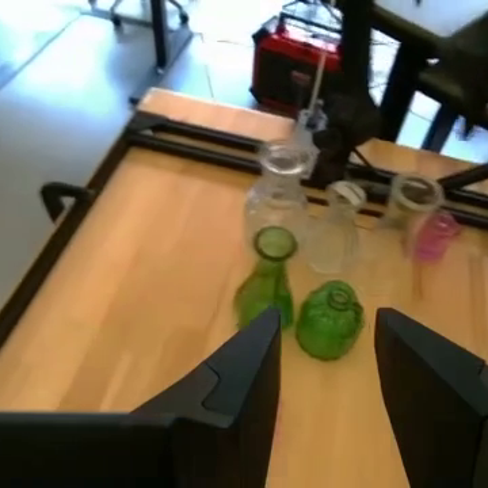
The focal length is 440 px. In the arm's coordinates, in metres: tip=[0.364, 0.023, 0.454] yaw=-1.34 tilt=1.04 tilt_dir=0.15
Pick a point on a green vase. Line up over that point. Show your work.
Green vase: at (331, 311)
Spot straight below the gripper: below the picture
Error right in the picture ~ 0.065 m
Error up in the picture ~ 0.158 m
Picture right, in the arm's axes = (cos(yaw), sin(yaw)) = (cos(-1.34), sin(-1.34)) = (0.229, -0.973)
Picture up, in the arm's axes = (-sin(yaw), cos(yaw)) = (0.973, 0.229)
Move = error right * picture right + error up * picture up = 0.065 * (0.229, -0.973) + 0.158 * (0.973, 0.229) = (0.169, -0.027) m
Target = tip + move = (0.364, 0.023) + (0.169, -0.027) = (0.533, -0.004) m
Length of the move = sqrt(0.169**2 + (-0.027)**2) = 0.171 m
Lined up before the move (within 0.02 m)? 0.171 >= 0.02, so no
